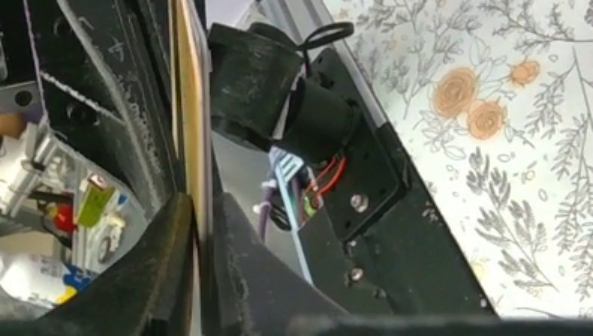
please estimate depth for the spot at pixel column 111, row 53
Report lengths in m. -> 0.167
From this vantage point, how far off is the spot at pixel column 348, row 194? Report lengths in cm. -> 53.1
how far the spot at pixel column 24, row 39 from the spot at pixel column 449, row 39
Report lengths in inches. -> 14.6
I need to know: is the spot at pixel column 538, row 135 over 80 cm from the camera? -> nope
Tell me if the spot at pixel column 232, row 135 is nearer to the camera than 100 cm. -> yep
